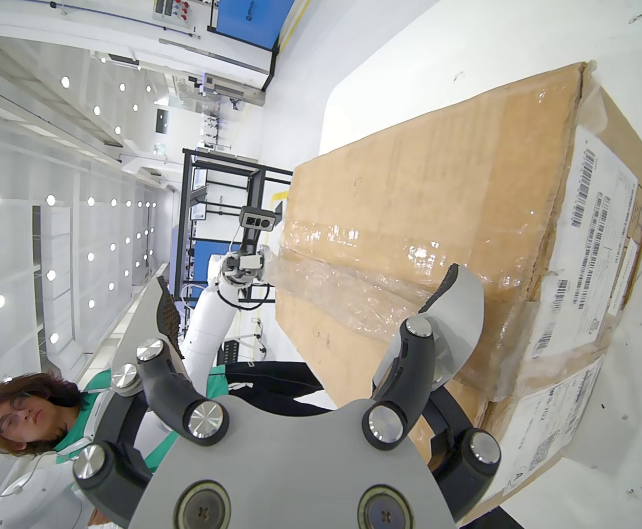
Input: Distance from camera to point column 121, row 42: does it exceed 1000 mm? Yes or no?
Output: yes
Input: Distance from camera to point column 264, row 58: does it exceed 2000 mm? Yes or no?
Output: yes
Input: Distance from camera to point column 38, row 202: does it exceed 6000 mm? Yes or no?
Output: no
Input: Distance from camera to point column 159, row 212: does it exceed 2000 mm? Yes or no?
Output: yes
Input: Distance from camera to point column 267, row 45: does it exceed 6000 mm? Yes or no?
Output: no
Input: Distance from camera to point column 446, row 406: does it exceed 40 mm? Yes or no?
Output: yes
